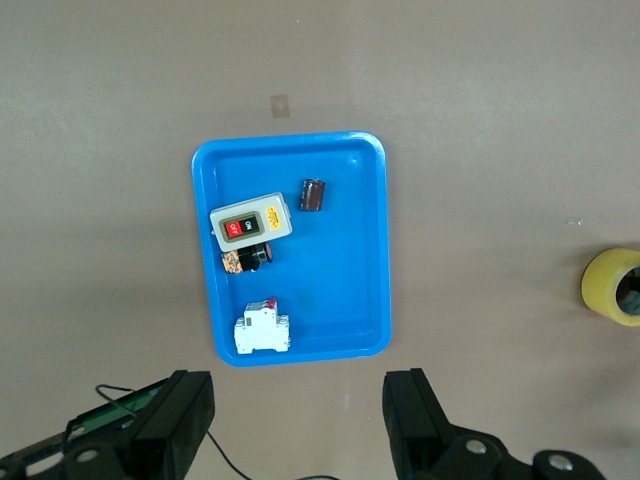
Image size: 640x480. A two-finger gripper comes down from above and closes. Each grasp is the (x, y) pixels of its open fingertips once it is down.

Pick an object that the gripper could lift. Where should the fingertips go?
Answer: [[295, 191], [329, 196]]

